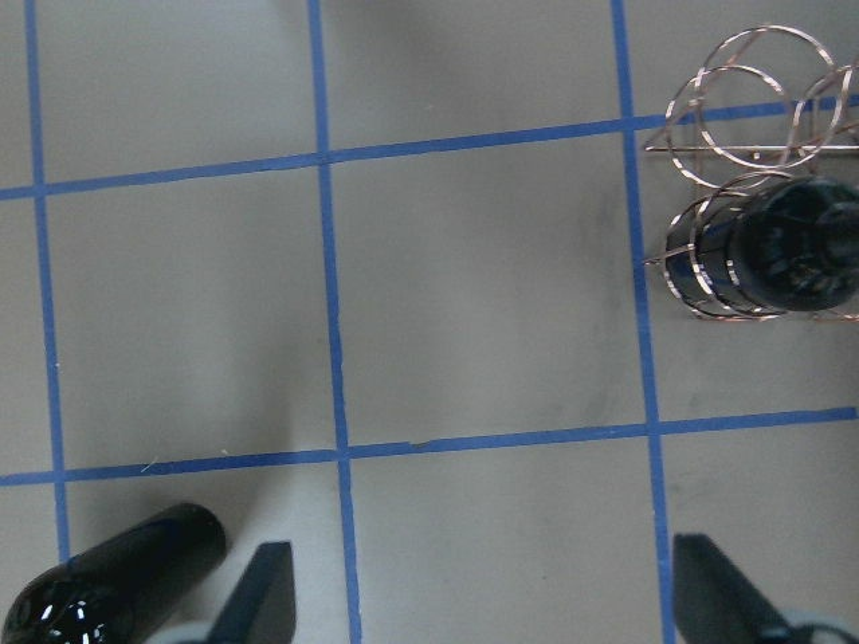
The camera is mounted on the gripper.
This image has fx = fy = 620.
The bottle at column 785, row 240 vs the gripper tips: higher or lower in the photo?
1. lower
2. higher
2.
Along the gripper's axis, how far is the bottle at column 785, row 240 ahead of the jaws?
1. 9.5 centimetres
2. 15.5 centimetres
2.
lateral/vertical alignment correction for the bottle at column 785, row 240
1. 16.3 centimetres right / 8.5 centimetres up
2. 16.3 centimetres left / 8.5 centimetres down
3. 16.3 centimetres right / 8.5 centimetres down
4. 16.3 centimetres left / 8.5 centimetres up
1.
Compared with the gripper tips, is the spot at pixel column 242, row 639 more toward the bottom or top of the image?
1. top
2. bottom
2.
